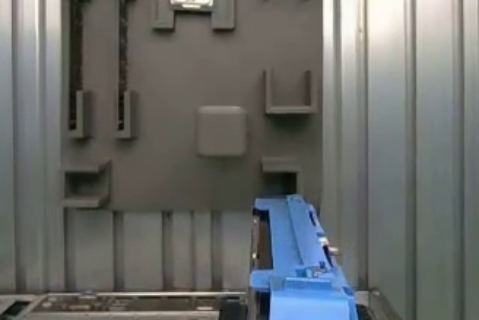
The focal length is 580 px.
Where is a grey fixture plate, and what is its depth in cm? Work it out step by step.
Location: (189, 70)
Endpoints: (63, 75), (320, 75)
Size in pixels = 320 - 63 = 257 px
Physical size ~ 19.3 cm
Distance from the camera = focal length * physical size / size in pixels = 580 * 19.3 / 257 = 43.6 cm
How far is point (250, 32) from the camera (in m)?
0.460
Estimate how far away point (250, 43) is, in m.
0.461
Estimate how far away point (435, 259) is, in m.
0.474
